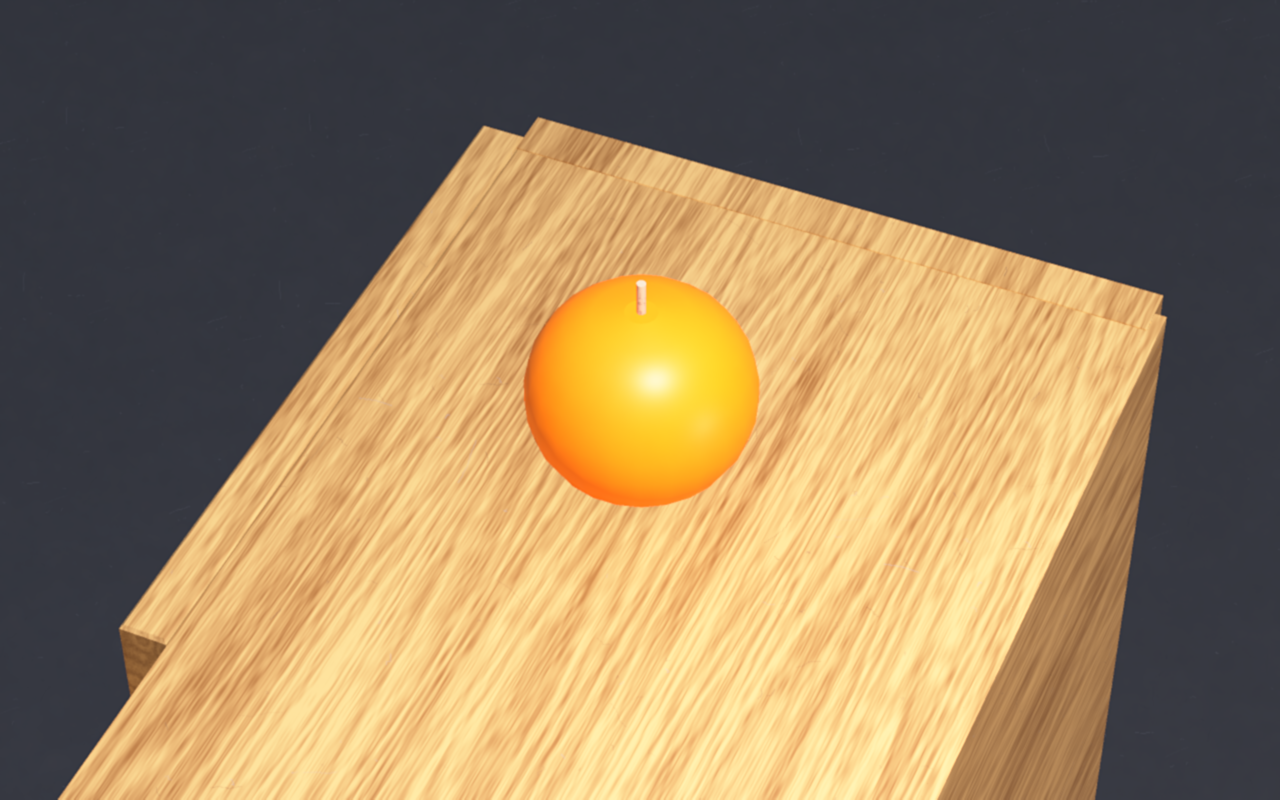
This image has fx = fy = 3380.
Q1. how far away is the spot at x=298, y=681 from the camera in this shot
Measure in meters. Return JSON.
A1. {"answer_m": 0.88}

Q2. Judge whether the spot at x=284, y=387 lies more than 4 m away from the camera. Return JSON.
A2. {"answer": false}

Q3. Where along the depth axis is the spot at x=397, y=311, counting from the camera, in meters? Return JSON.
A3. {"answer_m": 0.97}

